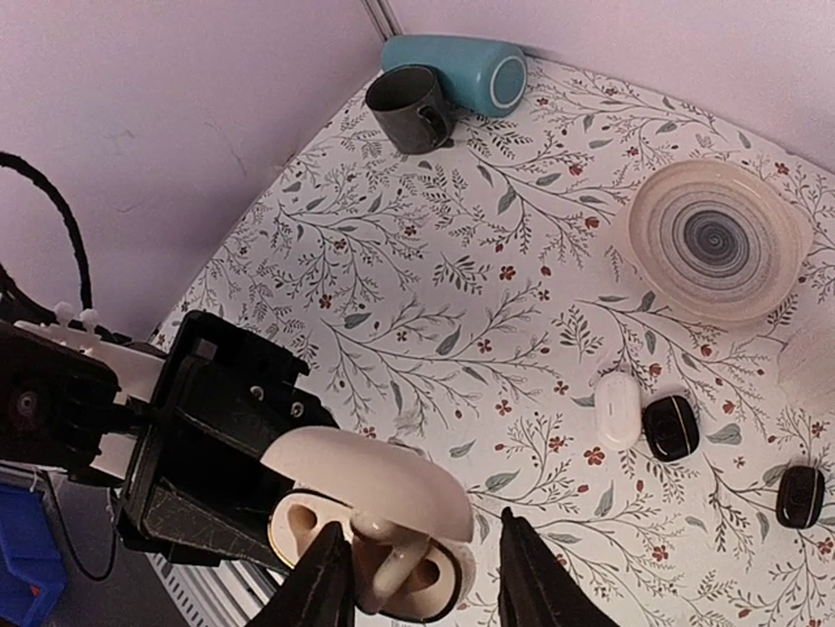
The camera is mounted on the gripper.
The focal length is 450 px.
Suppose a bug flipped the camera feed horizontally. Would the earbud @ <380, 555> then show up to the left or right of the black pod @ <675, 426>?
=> Right.
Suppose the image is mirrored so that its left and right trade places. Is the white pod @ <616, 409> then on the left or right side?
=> Left.
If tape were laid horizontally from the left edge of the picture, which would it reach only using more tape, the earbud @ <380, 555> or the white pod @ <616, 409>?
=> The white pod.
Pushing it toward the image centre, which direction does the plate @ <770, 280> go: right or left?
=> Left.
